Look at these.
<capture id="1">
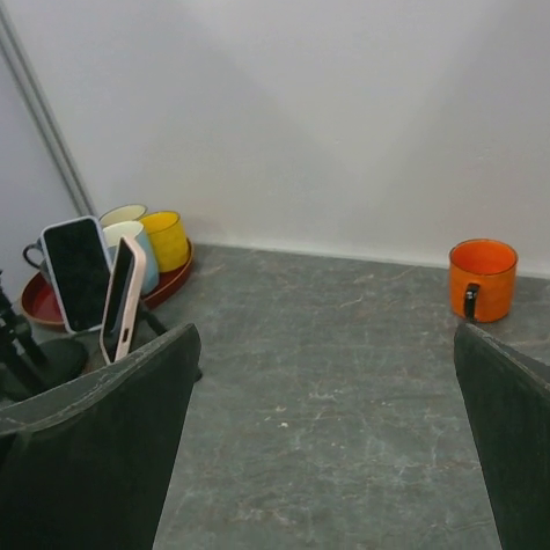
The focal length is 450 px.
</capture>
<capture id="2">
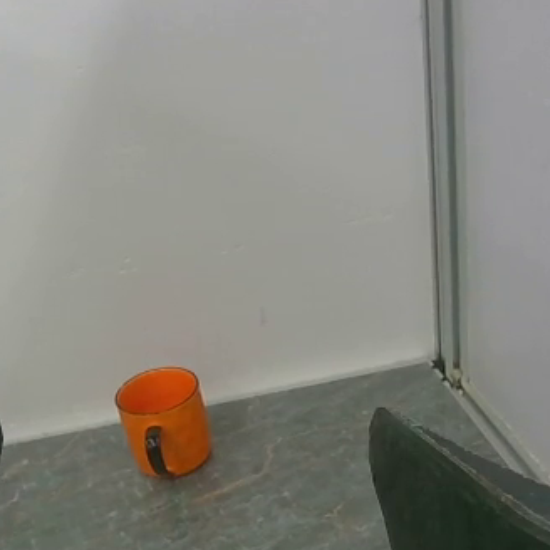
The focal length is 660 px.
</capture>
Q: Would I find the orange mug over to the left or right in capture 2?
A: left
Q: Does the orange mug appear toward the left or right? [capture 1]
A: right
